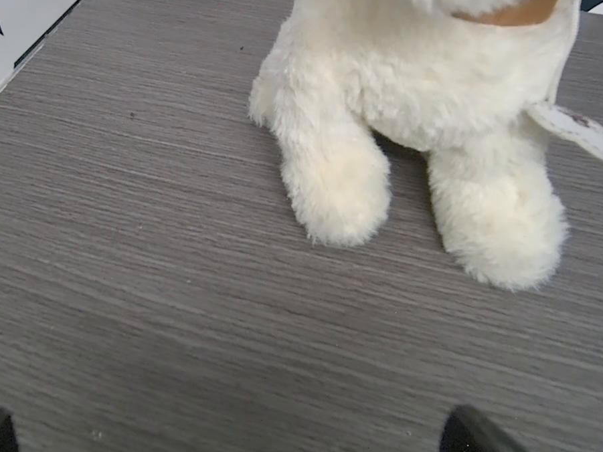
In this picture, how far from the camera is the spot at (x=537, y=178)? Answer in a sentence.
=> The distance between the lens and the spot at (x=537, y=178) is 20.3cm.
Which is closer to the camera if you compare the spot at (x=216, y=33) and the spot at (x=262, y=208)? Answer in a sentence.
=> Weighing the spot at (x=216, y=33) against the spot at (x=262, y=208) for camera distance, the nearer is the spot at (x=262, y=208).
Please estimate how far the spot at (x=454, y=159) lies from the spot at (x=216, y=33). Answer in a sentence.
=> In the real scene, the spot at (x=454, y=159) and the spot at (x=216, y=33) are separated by 20.7cm, point to point.
